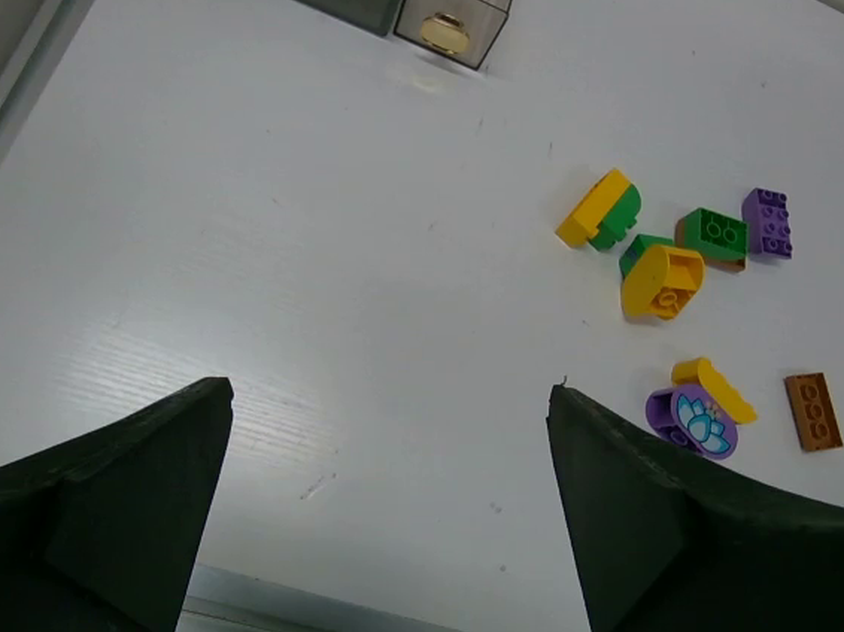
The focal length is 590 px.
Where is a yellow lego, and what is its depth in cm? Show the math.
Position in the image: (700, 370)
Edges: (678, 363), (755, 411)
Span in pixels = √((755 - 678)² + (411 - 363)²) = 91 px
Real span ≈ 6.6 cm
Depth = focal length · real span / span in pixels = 590 · 6.6 / 91 = 42.8 cm
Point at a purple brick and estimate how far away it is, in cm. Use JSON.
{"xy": [765, 206], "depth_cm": 51.1}
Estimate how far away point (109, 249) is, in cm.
38.6
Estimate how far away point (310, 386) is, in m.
0.397
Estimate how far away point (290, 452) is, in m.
0.384
